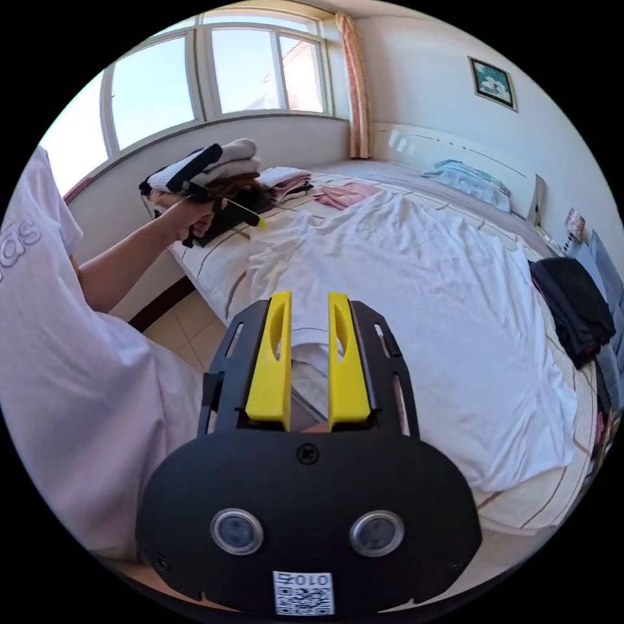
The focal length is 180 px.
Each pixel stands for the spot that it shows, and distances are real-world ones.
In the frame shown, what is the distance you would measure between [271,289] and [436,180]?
1719 millimetres

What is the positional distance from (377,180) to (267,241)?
901 millimetres

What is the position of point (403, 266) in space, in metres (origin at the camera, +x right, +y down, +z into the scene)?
(0.172, -0.096, 0.308)

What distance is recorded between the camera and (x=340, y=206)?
0.51 m

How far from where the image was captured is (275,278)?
1.057ft

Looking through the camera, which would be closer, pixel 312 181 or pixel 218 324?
pixel 312 181

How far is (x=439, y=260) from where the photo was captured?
0.32m

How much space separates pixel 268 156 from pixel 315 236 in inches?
48.97

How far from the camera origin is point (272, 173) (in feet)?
1.99

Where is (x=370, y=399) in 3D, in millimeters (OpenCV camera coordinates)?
(23, 31, 64)

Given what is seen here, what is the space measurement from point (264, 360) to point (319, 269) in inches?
10.55

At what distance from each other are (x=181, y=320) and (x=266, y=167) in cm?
129.4

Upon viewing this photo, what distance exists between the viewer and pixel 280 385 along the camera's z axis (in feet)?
0.22

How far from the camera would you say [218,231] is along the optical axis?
467mm

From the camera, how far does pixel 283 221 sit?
463 millimetres

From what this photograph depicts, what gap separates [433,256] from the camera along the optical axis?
1.087 ft

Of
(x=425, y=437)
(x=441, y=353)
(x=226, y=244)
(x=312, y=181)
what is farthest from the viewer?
(x=312, y=181)

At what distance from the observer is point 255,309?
0.332 ft

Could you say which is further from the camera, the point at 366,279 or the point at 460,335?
the point at 366,279

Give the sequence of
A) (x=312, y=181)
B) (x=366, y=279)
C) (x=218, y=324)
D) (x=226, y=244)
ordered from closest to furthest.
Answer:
(x=366, y=279) < (x=226, y=244) < (x=312, y=181) < (x=218, y=324)

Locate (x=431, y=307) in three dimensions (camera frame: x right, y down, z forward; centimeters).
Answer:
(18.4, -1.7, 24.6)

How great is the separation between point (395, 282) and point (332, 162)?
1.74 meters
